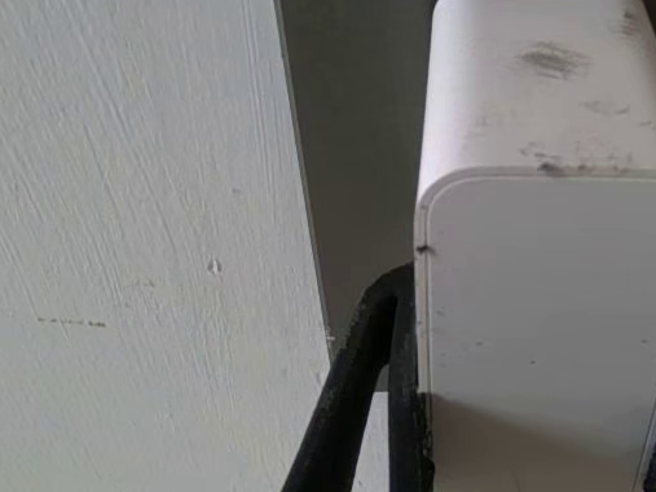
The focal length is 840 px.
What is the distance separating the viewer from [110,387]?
193mm

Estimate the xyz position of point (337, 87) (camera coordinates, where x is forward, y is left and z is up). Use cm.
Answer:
(13.1, -0.2, 2.4)

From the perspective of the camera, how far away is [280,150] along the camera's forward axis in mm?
152

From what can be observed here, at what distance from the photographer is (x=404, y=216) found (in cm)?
14.3

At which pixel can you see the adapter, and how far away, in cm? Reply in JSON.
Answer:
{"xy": [550, 241], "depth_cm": 8.5}

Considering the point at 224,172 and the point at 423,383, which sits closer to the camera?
the point at 423,383

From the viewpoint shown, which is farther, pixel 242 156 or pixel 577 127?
pixel 242 156

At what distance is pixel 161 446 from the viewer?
203 mm

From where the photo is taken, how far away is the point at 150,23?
0.142m

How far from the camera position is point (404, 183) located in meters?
0.139

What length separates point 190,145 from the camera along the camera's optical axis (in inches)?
6.07

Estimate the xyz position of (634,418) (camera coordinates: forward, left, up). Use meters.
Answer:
(0.098, -0.038, -0.021)

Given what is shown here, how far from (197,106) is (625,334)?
0.286ft

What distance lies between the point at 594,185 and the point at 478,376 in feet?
0.093

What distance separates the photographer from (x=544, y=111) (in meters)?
0.090

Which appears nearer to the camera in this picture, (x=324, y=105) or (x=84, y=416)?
(x=324, y=105)

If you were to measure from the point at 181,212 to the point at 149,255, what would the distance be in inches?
0.51

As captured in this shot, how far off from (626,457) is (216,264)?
92 millimetres
